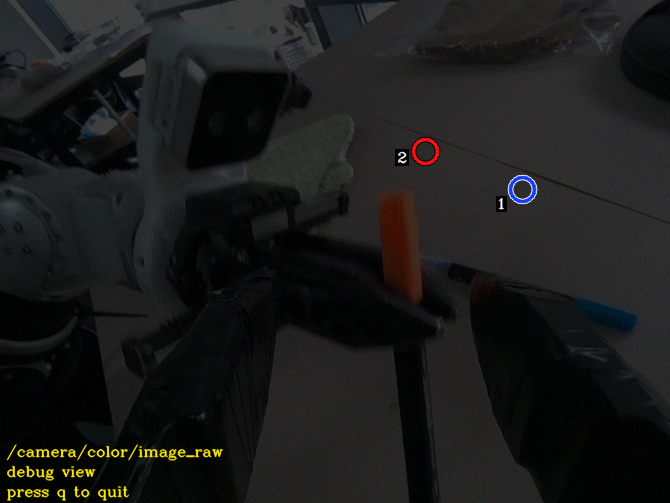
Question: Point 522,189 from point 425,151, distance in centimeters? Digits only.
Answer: 11.6

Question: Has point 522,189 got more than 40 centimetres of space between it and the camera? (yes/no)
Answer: No

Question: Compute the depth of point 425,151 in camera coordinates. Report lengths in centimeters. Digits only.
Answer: 41.1

